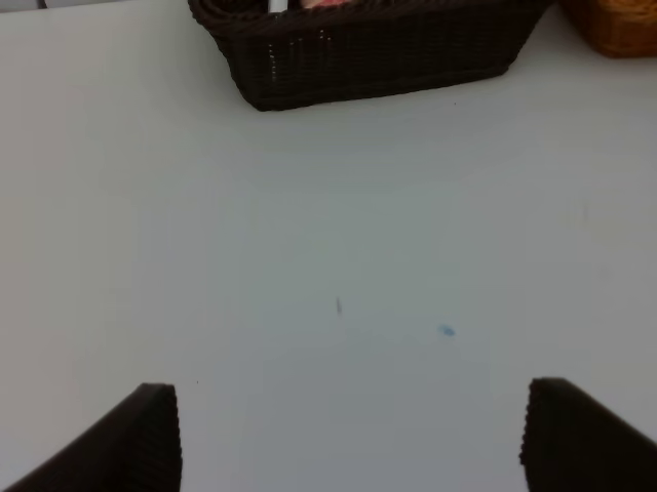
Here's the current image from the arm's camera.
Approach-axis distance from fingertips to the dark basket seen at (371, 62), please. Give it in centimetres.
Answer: 42.1cm forward.
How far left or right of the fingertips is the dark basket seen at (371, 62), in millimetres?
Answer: About 29mm right.
